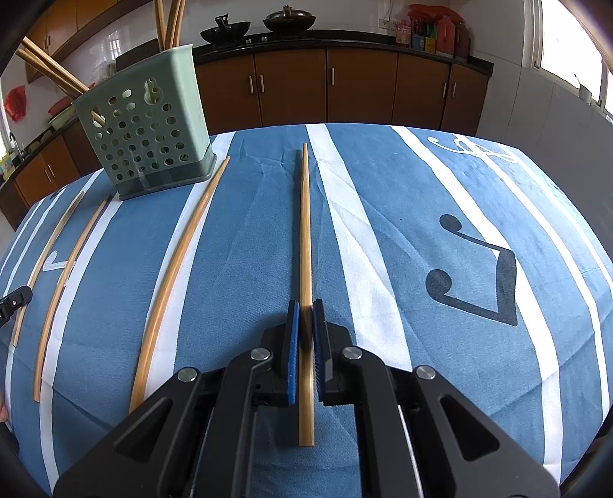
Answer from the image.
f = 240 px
> What's the distance from my viewpoint to the bench near (383,268)? In cm, please. No need to be exact.
That's 15 cm.
> Which is nearest the camera out of the spot at pixel (203,166) and the holder near (145,130)?
That would be the holder near (145,130).
> Looking at this photo, what's the depth of the spot at pixel (192,67)? In cm, please. No need to be exact.
It's about 16 cm away.
> In this picture, how far from the camera is the spot at pixel (231,321)? In cm, please. No need to be exact.
That's 13 cm.
> Assess if the spot at pixel (206,67) is at a larger distance from the camera than the spot at pixel (376,344). Return a boolean.
True
> How far into the scene is the spot at pixel (500,248), counting from the camera? In cm, please. No need to be exact.
I'd estimate 15 cm.
